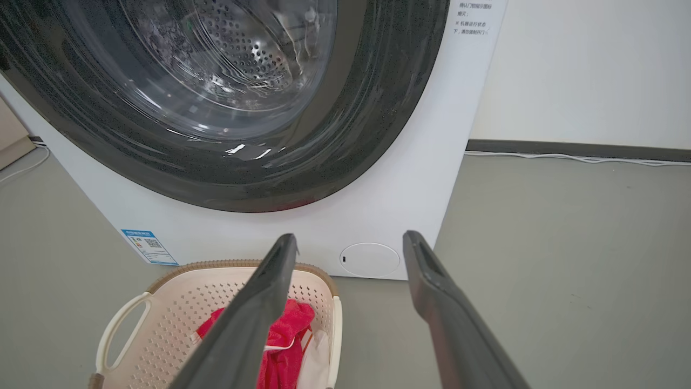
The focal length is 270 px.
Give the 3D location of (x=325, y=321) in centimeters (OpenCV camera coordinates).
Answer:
(-3.3, 19.1, 40.9)

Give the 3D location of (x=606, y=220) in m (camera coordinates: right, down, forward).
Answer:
(0.576, 0.054, 0.579)

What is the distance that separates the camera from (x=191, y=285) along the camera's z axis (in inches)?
17.80

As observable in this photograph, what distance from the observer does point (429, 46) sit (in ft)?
0.746

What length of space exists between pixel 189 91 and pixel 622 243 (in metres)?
0.834

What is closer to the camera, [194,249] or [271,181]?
[271,181]

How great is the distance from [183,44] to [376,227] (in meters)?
0.365

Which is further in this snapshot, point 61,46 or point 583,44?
point 583,44

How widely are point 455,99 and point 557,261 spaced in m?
0.450

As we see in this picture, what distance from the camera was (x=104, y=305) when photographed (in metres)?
0.525

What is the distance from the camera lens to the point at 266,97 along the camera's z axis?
12.98 inches

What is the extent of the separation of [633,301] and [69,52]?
0.926 meters

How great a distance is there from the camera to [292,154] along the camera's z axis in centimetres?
33.1

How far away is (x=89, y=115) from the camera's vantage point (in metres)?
0.329

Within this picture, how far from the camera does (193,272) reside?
445 millimetres

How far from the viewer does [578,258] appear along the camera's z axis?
0.524 metres

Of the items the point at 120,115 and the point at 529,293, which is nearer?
the point at 120,115
